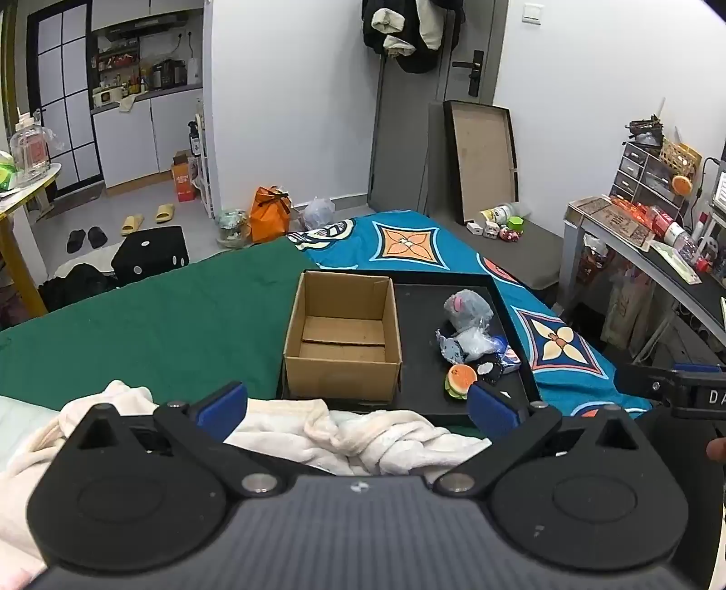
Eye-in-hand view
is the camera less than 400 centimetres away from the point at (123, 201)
Yep
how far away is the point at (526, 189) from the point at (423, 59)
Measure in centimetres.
Roughly 73.7 centimetres
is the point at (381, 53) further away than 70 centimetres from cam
Yep
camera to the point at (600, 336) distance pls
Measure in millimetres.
Roughly 845 millimetres
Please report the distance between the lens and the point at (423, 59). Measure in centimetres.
Roughly 119.2 centimetres
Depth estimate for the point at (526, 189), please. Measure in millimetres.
Roughly 1132 millimetres
